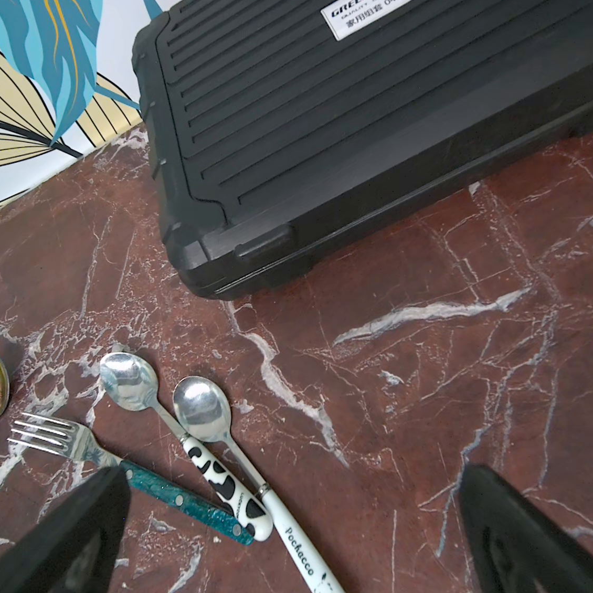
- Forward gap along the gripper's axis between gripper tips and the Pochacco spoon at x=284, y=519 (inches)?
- approx. 2.7 in
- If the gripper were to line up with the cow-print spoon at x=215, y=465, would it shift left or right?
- left
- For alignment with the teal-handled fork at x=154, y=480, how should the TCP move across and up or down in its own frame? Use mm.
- 99 mm left; 145 mm down
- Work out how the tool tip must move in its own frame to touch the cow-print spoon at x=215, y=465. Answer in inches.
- 2.1 in left; 4.9 in down; 3.9 in forward
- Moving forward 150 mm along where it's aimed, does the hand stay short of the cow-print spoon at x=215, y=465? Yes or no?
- no
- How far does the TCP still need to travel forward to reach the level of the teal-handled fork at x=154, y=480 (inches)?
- approx. 4.1 in
